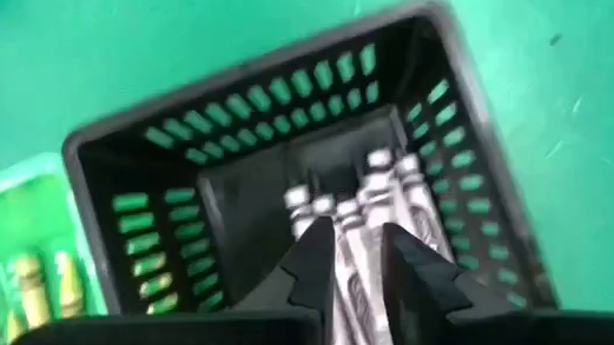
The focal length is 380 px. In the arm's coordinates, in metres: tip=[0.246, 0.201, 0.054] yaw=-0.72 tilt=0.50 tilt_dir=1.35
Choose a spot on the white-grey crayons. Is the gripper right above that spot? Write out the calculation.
White-grey crayons: pixel (383, 197)
Spot straight below the gripper: (378, 228)
Error right in the image ~ 0.004 m
Error up in the image ~ 0.013 m
Image right, in the arm's axes = (cos(yaw), sin(yaw)) = (cos(-0.72), sin(-0.72)) = (0.752, -0.659)
Image up, in the arm's axes = (-sin(yaw), cos(yaw)) = (0.659, 0.752)
Move = error right * image right + error up * image up = 0.004 * (0.752, -0.659) + 0.013 * (0.659, 0.752) = (0.012, 0.007) m
Goal = tip + move = (0.246, 0.201) + (0.012, 0.007) = (0.258, 0.208) m
Distance to move = sqrt(0.012**2 + 0.007**2) = 0.014 m
Lined up (within 0.02 m)? 0.014 < 0.02, so yes
